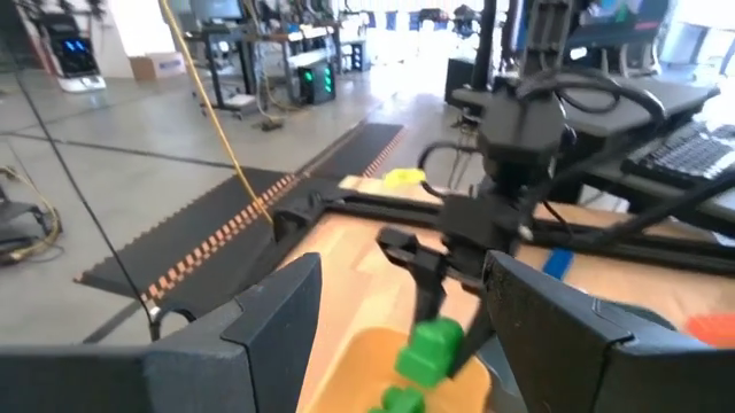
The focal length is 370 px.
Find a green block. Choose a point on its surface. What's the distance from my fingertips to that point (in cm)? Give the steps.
Where the fingertips would meet: at (405, 274), depth ≈ 11.0 cm
Green block: at (427, 356), depth ≈ 28.2 cm
Forward = object depth − fingertip depth = 28.2 − 11.0 = 17.2 cm
Right of the fingertips ≈ 3.3 cm
Down from the fingertips ≈ 9.2 cm
Straight-line distance = √(forward² + right² + down²) = √(17.2² + 3.3² + 9.2²) = 19.8 cm
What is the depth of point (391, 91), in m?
5.27
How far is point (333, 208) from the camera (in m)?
0.77
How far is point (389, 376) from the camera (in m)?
0.42
